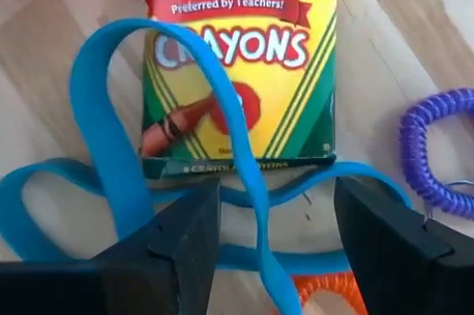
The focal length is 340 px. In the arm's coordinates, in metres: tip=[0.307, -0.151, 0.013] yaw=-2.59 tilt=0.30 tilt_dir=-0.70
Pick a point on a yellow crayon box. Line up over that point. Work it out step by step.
Yellow crayon box: at (240, 49)
Going straight down, the gripper lands at: (284, 175)
Offset right in the picture ≈ -0.014 m
Offset up in the picture ≈ 0.045 m
Picture right, in the arm's axes = (cos(yaw), sin(yaw)) = (cos(-2.59), sin(-2.59)) = (-0.852, -0.524)
Picture up, in the arm's axes = (-sin(yaw), cos(yaw)) = (0.524, -0.852)
Move = offset right · picture right + offset up · picture up = -0.014 · (-0.852, -0.524) + 0.045 · (0.524, -0.852) = (0.036, -0.031) m
Target = tip + move = (0.307, -0.151) + (0.036, -0.031) = (0.343, -0.182) m
Distance to move = √(0.036² + (-0.031)²) = 0.048 m
Already lined up (within 0.02 m)? 0.048 ≥ 0.02, so no
